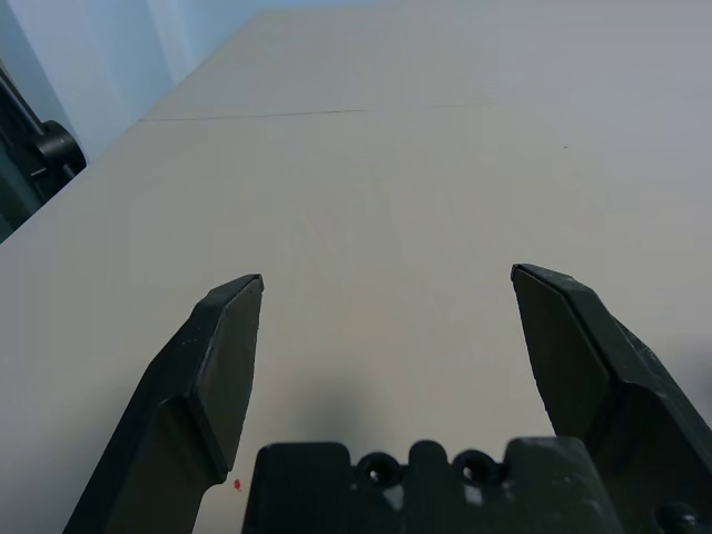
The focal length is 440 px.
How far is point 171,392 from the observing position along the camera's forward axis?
0.076m

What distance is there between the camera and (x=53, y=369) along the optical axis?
0.189m

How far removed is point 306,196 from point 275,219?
3.4cm

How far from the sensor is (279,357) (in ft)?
0.638

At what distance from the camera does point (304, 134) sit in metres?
0.389

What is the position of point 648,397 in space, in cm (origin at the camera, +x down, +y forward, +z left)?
(2.1, 7.3, -4.9)

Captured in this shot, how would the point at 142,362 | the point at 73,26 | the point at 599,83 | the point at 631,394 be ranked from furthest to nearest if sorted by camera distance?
the point at 73,26 > the point at 599,83 > the point at 142,362 > the point at 631,394

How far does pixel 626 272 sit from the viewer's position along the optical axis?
0.234 m

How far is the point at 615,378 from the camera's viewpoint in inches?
3.01

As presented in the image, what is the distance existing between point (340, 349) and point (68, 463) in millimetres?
110

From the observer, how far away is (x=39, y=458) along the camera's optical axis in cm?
15.8

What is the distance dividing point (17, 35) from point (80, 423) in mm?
1135

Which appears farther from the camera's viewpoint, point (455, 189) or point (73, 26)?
point (73, 26)

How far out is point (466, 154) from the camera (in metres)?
0.351

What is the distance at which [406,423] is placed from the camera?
168mm

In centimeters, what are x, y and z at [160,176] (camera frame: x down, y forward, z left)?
(-7.1, 33.4, 14.8)

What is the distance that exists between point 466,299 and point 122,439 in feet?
0.585

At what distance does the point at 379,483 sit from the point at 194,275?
0.202 metres

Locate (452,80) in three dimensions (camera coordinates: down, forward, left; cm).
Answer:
(-21.5, 49.9, -11.0)

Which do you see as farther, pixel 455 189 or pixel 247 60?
pixel 247 60

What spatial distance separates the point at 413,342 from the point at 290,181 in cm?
17.2

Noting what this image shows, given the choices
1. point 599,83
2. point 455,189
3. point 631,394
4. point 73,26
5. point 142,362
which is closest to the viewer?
point 631,394

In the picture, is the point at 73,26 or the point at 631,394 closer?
the point at 631,394
